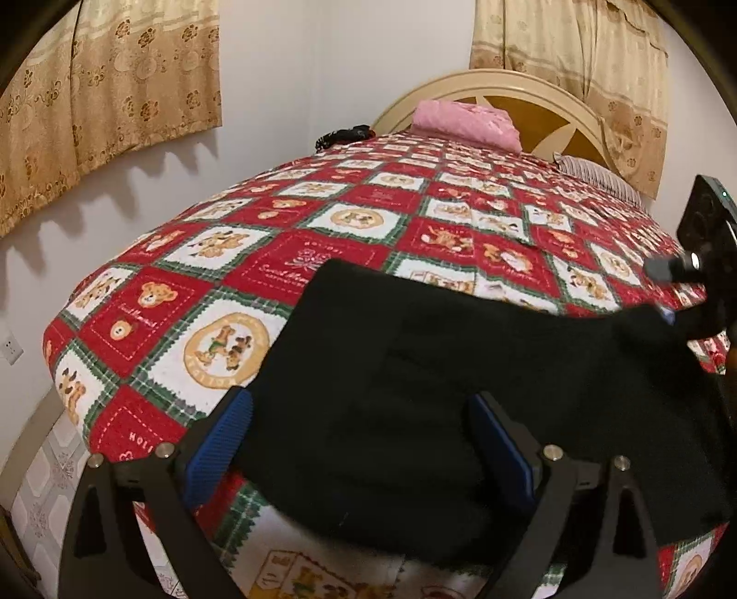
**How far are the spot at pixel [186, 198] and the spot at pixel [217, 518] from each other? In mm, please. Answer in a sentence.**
The estimated distance from the spot at pixel [217, 518] to the spot at pixel [186, 198] is 1341 millimetres.

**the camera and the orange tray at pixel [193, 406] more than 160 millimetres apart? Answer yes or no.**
This image doesn't seem to have an orange tray in it.

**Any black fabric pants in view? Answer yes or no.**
yes

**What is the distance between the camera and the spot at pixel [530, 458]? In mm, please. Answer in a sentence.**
The range from the camera to the spot at pixel [530, 458] is 63 millimetres.

